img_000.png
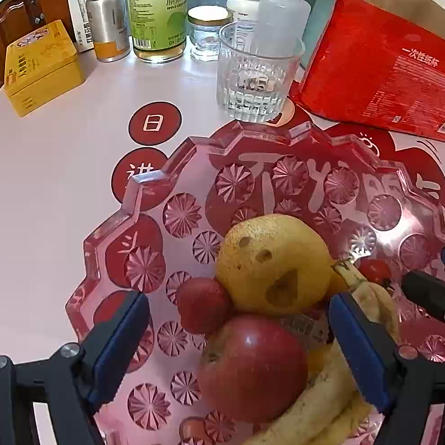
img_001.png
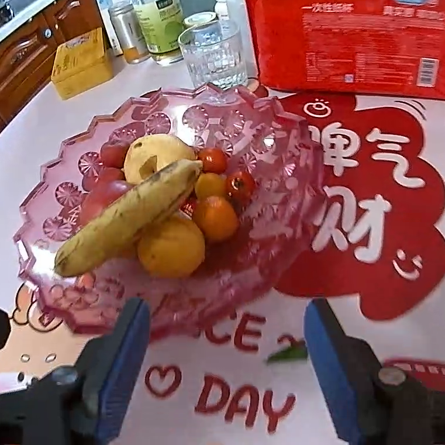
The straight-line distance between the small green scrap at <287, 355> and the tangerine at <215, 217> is 4.9 in.
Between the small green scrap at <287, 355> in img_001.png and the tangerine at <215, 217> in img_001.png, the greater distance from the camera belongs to the tangerine.
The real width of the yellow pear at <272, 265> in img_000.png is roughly 2.6 in.
